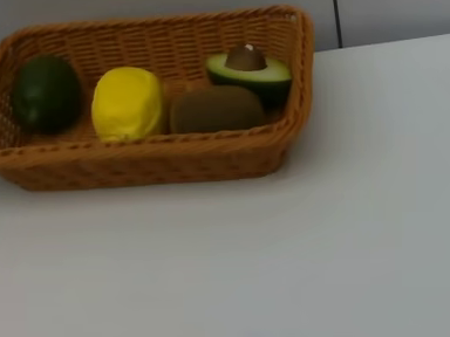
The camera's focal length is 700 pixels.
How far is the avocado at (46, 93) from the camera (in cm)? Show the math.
Real size ~ 7.3 cm
Endpoints: (46, 55), (46, 132)
Size in pixels = 132 - 55 = 77 px
Depth = focal length * real size / size in pixels = 700 * 7.3 / 77 = 66.4 cm
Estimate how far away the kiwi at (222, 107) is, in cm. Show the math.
Real size ~ 7.5 cm
Endpoints: (170, 112), (260, 104)
Size in pixels = sqrt((260 - 170)**2 + (112 - 104)**2) = 90 px
Depth = focal length * real size / size in pixels = 700 * 7.5 / 90 = 58.3 cm
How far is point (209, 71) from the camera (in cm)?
63.4
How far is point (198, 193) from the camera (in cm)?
59.8
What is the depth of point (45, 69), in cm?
65.3
